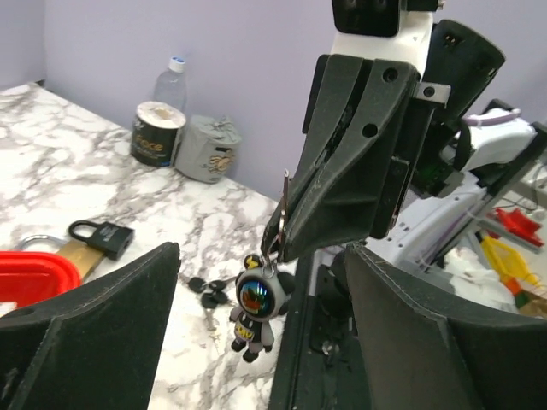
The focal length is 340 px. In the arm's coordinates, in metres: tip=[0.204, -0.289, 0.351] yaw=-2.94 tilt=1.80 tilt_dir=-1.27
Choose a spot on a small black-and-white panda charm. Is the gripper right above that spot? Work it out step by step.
Small black-and-white panda charm: at (265, 289)
Going straight down, the gripper lands at: (246, 280)
Offset right in the picture ≈ 0.009 m
Offset up in the picture ≈ -0.004 m
Picture right, in the arm's axes = (cos(yaw), sin(yaw)) = (cos(-2.94), sin(-2.94)) = (-0.980, -0.200)
Picture up, in the arm's axes = (-sin(yaw), cos(yaw)) = (0.200, -0.980)
Move = offset right × picture right + offset up × picture up = 0.009 × (-0.980, -0.200) + (-0.004) × (0.200, -0.980) = (-0.010, 0.002) m
Target = tip + move = (0.204, -0.289) + (-0.010, 0.002) = (0.194, -0.287) m
Length of the move = √((-0.010)² + 0.002²) = 0.010 m
Lined up (within 0.02 m)? 0.010 < 0.02, so yes
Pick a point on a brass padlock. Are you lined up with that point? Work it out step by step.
Brass padlock: at (84, 256)
Going straight down, the gripper lands at: (246, 280)
Offset right in the picture ≈ -0.161 m
Offset up in the picture ≈ 0.231 m
Picture right, in the arm's axes = (cos(yaw), sin(yaw)) = (cos(-2.94), sin(-2.94)) = (-0.980, -0.200)
Picture up, in the arm's axes = (-sin(yaw), cos(yaw)) = (0.200, -0.980)
Move = offset right × picture right + offset up × picture up = -0.161 × (-0.980, -0.200) + 0.231 × (0.200, -0.980) = (0.204, -0.194) m
Target = tip + move = (0.204, -0.289) + (0.204, -0.194) = (0.408, -0.483) m
Length of the move = √(0.204² + (-0.194)²) = 0.282 m
Lined up (within 0.02 m)? 0.282 ≥ 0.02, so no
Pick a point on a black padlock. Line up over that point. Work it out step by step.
Black padlock: at (111, 238)
Going straight down, the gripper lands at: (246, 280)
Offset right in the picture ≈ -0.140 m
Offset up in the picture ≈ 0.269 m
Picture right, in the arm's axes = (cos(yaw), sin(yaw)) = (cos(-2.94), sin(-2.94)) = (-0.980, -0.200)
Picture up, in the arm's axes = (-sin(yaw), cos(yaw)) = (0.200, -0.980)
Move = offset right × picture right + offset up × picture up = -0.140 × (-0.980, -0.200) + 0.269 × (0.200, -0.980) = (0.191, -0.236) m
Target = tip + move = (0.204, -0.289) + (0.191, -0.236) = (0.395, -0.525) m
Length of the move = √(0.191² + (-0.236)²) = 0.304 m
Already lined up (within 0.02 m)? 0.304 ≥ 0.02, so no
